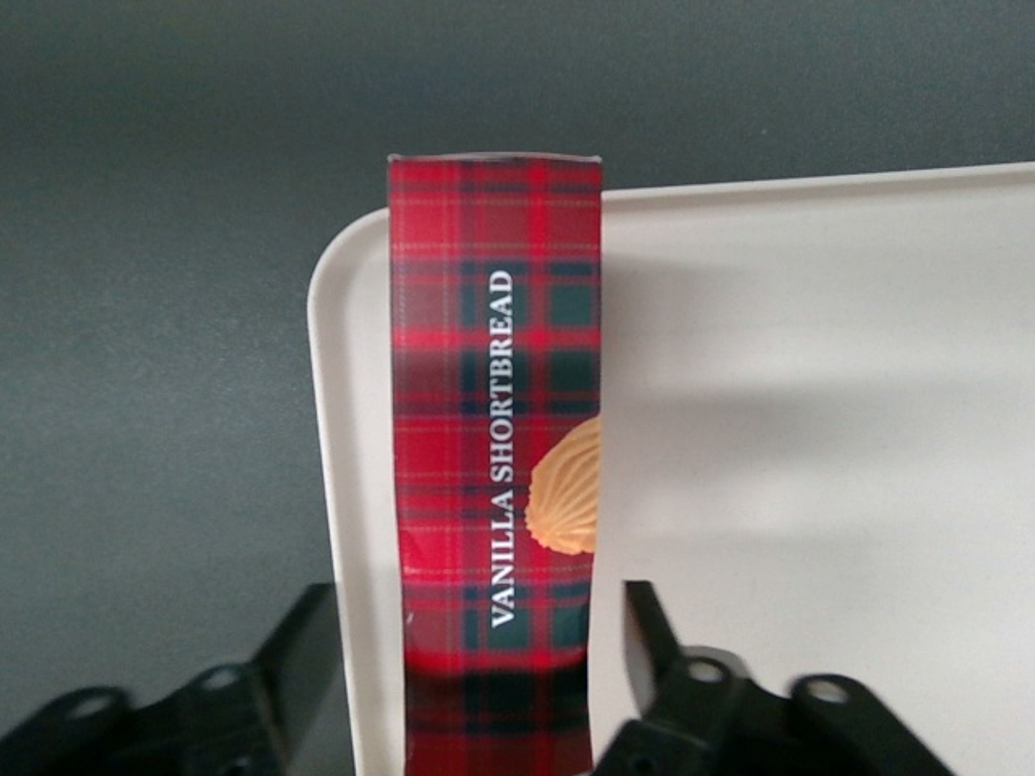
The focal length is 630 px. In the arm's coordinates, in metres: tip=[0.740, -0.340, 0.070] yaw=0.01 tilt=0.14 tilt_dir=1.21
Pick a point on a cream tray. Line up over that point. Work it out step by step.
Cream tray: at (809, 404)
Spot straight below the gripper: (475, 597)
Gap right in the picture ~ 0.118 m
Gap up in the picture ~ 0.046 m
Picture right, in the arm's axes = (cos(yaw), sin(yaw)) = (cos(0.01), sin(0.01)) = (1.000, 0.010)
Picture up, in the arm's axes = (-sin(yaw), cos(yaw)) = (-0.010, 1.000)
Move = gap right * picture right + gap up * picture up = 0.118 * (1.000, 0.010) + 0.046 * (-0.010, 1.000) = (0.118, 0.047) m
Target = tip + move = (0.740, -0.340) + (0.118, 0.047) = (0.858, -0.293) m
Length of the move = sqrt(0.118**2 + 0.047**2) = 0.127 m
Lined up before the move (within 0.02 m)? 0.127 >= 0.02, so no
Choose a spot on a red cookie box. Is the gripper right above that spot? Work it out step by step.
Red cookie box: at (494, 404)
Spot straight below the gripper: (475, 597)
Gap right in the picture ~ 0.005 m
Gap up in the picture ~ 0.052 m
Picture right, in the arm's axes = (cos(yaw), sin(yaw)) = (cos(0.01), sin(0.01)) = (1.000, 0.010)
Picture up, in the arm's axes = (-sin(yaw), cos(yaw)) = (-0.010, 1.000)
Move = gap right * picture right + gap up * picture up = 0.005 * (1.000, 0.010) + 0.052 * (-0.010, 1.000) = (0.004, 0.052) m
Target = tip + move = (0.740, -0.340) + (0.004, 0.052) = (0.744, -0.288) m
Length of the move = sqrt(0.004**2 + 0.052**2) = 0.052 m
Lined up (within 0.02 m)? 0.052 >= 0.02, so no
